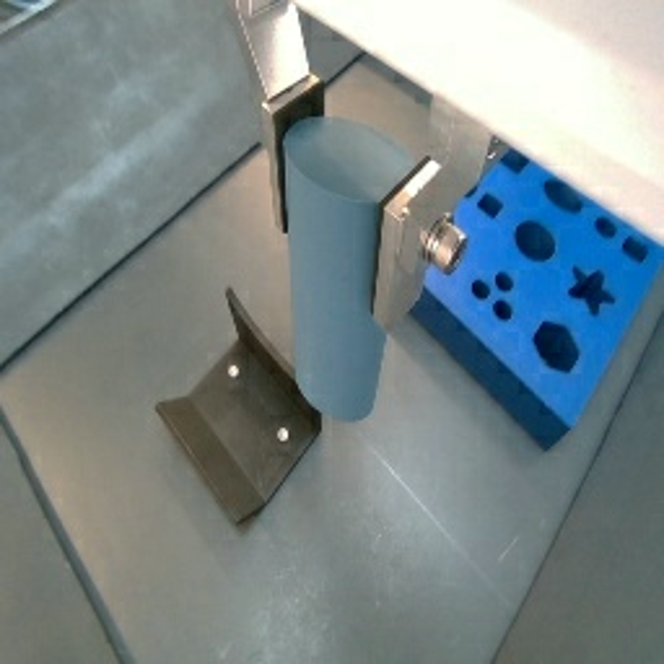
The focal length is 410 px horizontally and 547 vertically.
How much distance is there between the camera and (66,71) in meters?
0.449

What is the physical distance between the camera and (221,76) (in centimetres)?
53.3

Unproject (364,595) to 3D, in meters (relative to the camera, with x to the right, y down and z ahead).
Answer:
(0.035, 0.172, 0.350)

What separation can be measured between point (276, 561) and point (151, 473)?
0.140 meters

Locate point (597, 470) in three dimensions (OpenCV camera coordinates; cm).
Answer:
(25.6, 9.8, 37.5)

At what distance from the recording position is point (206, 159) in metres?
0.530

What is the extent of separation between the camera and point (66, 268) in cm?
46.2

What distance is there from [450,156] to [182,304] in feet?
1.375

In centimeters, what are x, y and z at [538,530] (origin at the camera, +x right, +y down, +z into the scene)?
(19.6, 13.7, 36.8)

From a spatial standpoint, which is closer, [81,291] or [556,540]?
[556,540]

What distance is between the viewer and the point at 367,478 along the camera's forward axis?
0.389 meters

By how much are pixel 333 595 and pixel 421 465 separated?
0.399 ft

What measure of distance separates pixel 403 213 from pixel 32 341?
49.7 cm

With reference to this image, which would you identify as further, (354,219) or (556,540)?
(556,540)

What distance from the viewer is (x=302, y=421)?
404 mm

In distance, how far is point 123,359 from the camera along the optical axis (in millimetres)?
443

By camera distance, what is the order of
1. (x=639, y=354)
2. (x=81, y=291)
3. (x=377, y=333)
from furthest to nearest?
1. (x=81, y=291)
2. (x=639, y=354)
3. (x=377, y=333)

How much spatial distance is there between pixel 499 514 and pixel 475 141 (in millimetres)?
351

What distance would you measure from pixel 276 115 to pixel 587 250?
42.2 cm

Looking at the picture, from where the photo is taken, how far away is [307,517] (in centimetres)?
37.6

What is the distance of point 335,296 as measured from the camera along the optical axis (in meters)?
0.133

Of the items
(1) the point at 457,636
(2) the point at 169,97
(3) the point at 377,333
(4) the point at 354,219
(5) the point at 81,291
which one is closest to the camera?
(4) the point at 354,219
